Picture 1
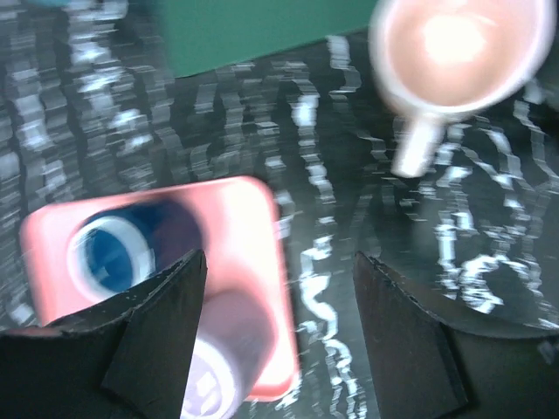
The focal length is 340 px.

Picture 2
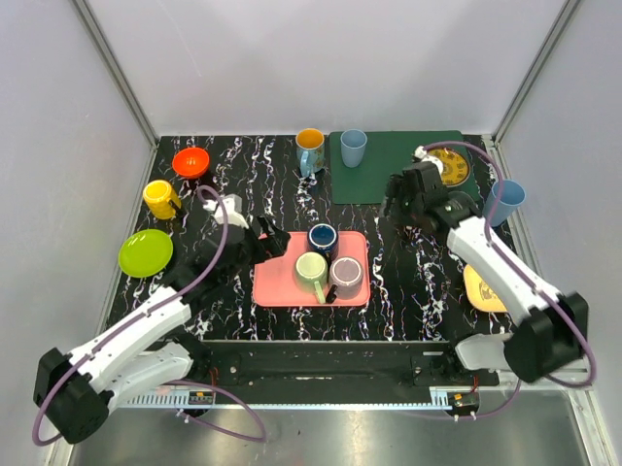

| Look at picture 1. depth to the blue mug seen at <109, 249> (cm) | 28 |
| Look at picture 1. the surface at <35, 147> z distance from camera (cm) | 40 |
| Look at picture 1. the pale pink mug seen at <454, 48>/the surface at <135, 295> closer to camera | surface at <135, 295> |
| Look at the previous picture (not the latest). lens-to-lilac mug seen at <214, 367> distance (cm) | 26 |
